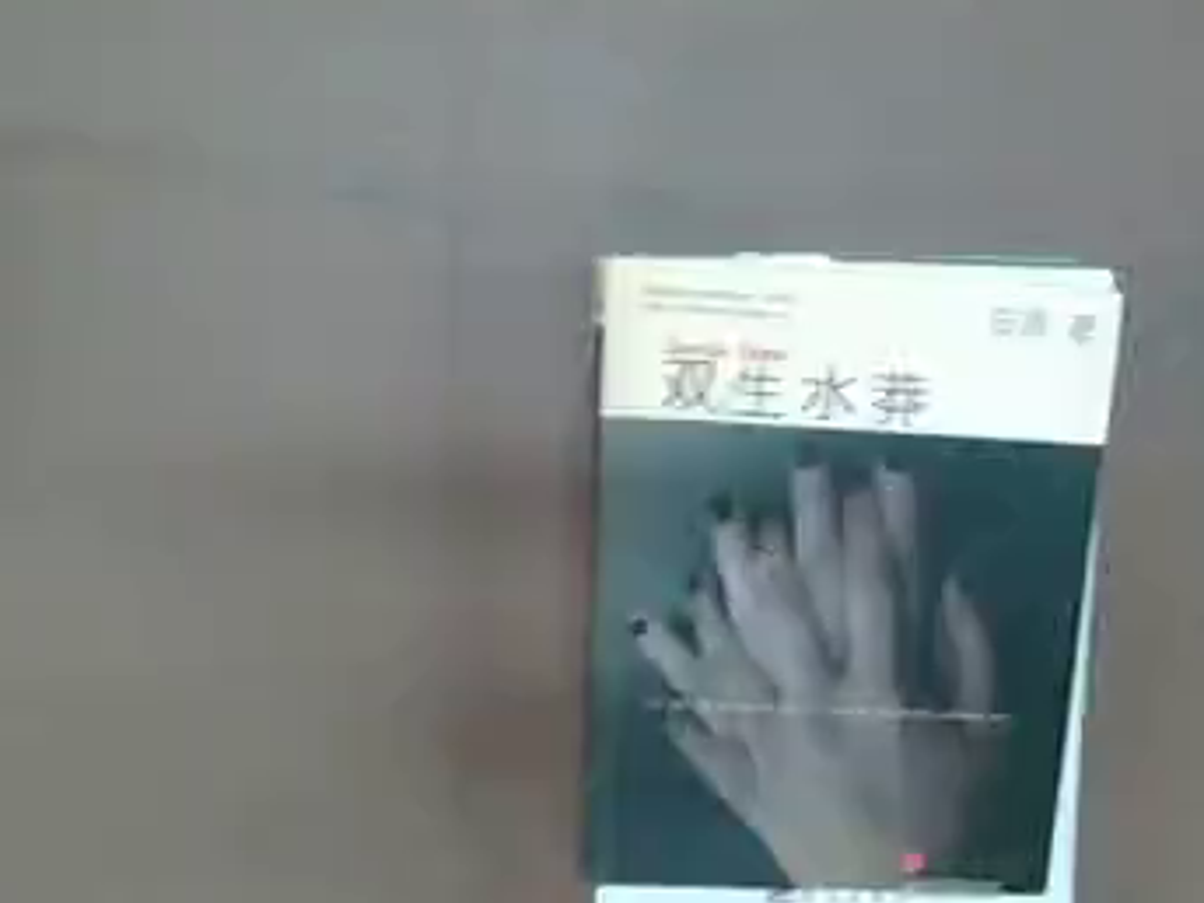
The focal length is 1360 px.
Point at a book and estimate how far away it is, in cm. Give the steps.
Position in the image: (852, 449)
Edge pixels: (594, 597), (1091, 612)
Apparent span = √((1091 − 594)² + (612 − 597)²) = 497 px
Physical span ≈ 16.6 cm
Depth = focal length × physical span / apparent span = 1360 × 16.6 / 497 = 45.4 cm
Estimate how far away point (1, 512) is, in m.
0.473
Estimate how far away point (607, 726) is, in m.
0.452
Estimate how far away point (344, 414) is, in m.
0.477
